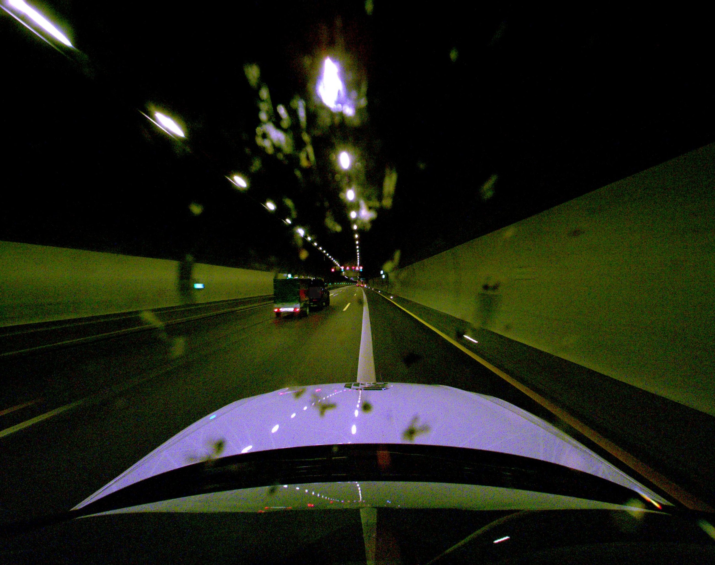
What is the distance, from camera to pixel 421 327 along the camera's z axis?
9.26m

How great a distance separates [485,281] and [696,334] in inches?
230

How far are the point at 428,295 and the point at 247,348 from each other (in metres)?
12.8

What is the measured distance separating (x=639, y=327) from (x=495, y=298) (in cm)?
446

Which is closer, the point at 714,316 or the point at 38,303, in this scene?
the point at 714,316

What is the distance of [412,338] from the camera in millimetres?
7394

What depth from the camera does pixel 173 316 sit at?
1031cm

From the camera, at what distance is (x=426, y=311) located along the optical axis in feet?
45.8

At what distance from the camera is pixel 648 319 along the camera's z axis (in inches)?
150

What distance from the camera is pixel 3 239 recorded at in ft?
30.6

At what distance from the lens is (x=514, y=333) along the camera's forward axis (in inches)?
272

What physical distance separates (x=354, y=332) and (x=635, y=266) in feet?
21.0

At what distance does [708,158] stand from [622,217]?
1.17 m

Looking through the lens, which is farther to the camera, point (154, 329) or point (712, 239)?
point (154, 329)

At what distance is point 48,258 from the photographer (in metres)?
10.7

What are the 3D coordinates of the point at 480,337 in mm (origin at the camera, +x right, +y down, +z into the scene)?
(3204, 1515, 7262)

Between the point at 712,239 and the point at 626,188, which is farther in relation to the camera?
the point at 626,188

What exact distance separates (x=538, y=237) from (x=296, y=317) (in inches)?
385

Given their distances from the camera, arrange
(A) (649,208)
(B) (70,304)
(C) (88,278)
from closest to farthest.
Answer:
(A) (649,208) < (B) (70,304) < (C) (88,278)

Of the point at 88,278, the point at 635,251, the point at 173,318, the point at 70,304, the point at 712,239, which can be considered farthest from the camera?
the point at 88,278

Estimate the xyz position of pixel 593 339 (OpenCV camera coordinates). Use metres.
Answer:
(3.98, 1.00, 4.61)

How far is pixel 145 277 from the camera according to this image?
50.9 feet

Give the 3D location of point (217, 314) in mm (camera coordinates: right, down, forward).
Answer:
(-7179, 1656, 13275)
